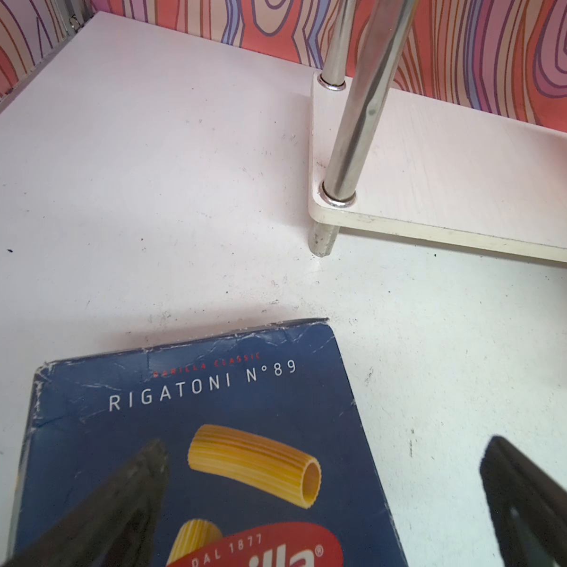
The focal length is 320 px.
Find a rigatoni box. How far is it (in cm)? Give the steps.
Location: (274, 497)
Edge pixels: (24, 443), (367, 443)
Apparent size = 367 − 24 = 343 px
Actual size ≈ 14.5 cm
Distance = focal length × actual size / apparent size = 320 × 14.5 / 343 = 13.5 cm
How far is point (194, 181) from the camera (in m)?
0.311
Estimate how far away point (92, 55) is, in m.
0.381
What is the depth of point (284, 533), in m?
0.132
